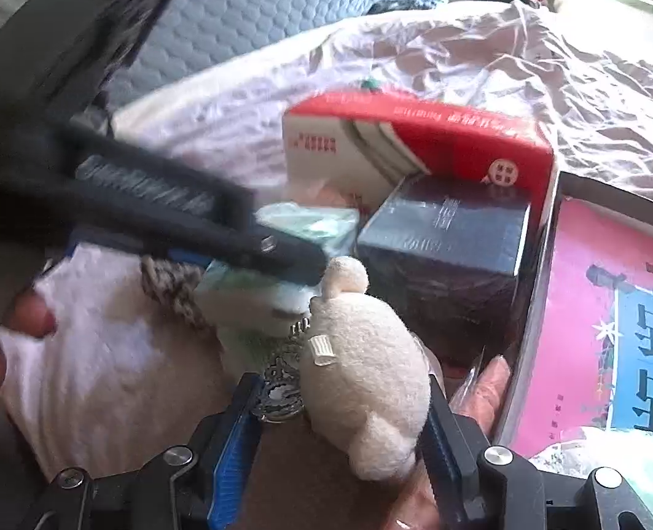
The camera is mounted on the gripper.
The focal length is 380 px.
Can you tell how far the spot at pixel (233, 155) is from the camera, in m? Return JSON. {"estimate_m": 0.361}
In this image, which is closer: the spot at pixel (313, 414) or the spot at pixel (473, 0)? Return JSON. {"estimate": "spot at pixel (313, 414)"}
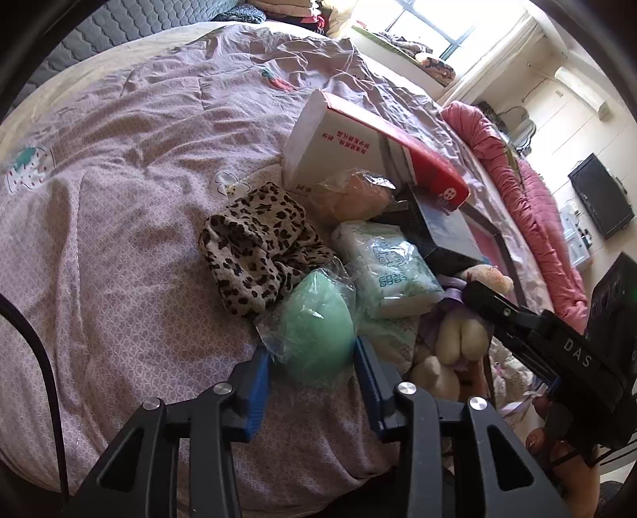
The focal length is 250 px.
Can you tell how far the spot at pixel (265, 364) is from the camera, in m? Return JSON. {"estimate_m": 0.097}
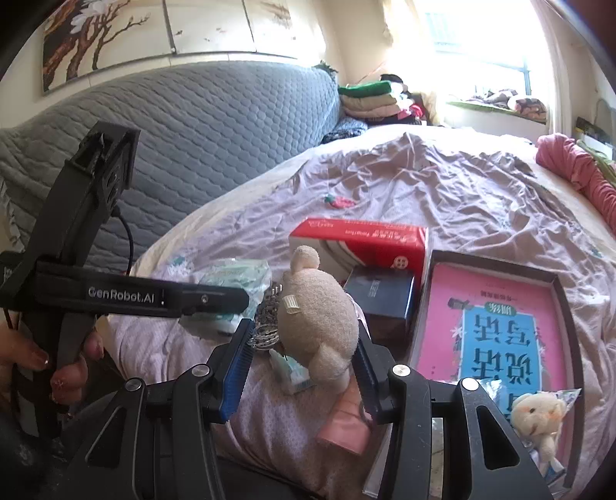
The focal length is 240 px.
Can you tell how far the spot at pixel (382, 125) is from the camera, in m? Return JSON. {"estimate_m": 1.486}
